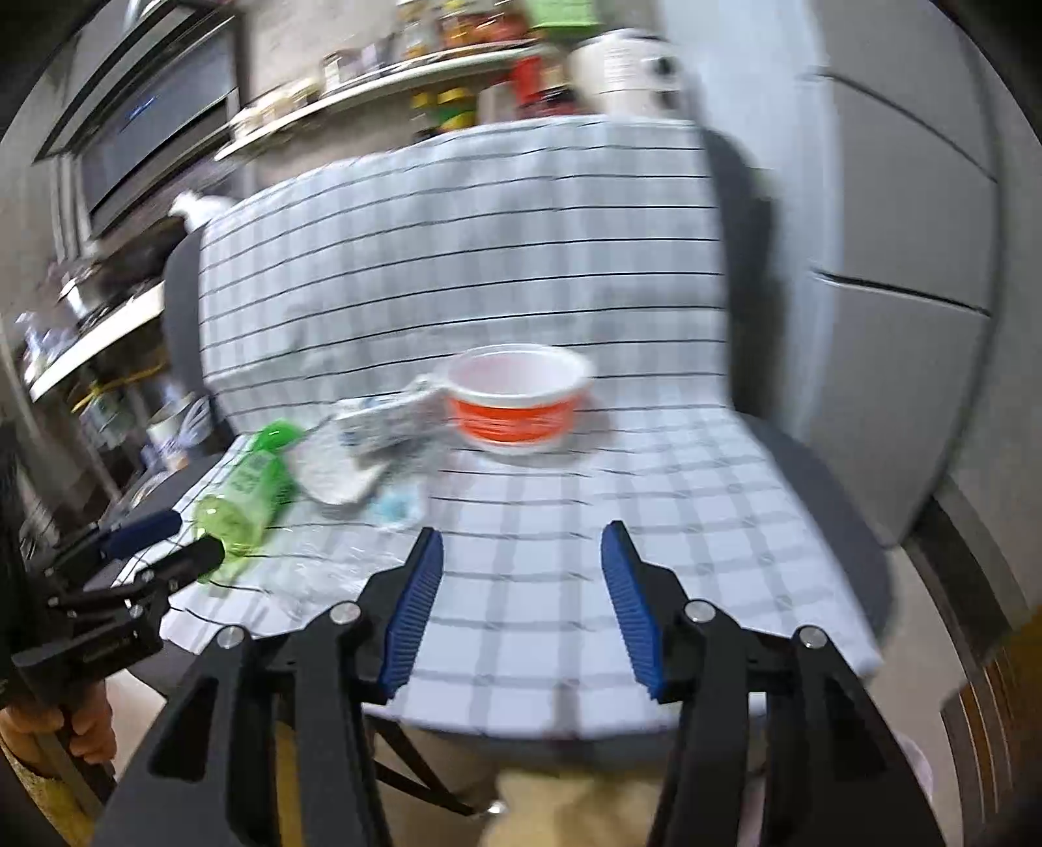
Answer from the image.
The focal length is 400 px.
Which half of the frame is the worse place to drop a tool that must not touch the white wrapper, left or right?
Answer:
left
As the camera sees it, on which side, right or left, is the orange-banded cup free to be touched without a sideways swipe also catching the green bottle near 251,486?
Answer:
right
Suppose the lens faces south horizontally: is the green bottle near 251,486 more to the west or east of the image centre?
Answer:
east
